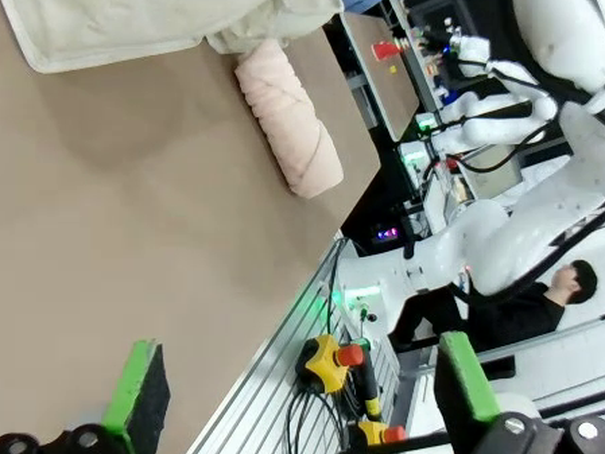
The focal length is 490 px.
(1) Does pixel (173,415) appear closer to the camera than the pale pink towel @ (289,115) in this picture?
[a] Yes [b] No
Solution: a
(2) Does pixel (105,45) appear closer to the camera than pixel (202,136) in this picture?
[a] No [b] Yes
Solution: b
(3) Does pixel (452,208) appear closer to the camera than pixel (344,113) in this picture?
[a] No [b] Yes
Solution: a
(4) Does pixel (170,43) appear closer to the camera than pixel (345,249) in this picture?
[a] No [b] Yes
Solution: b
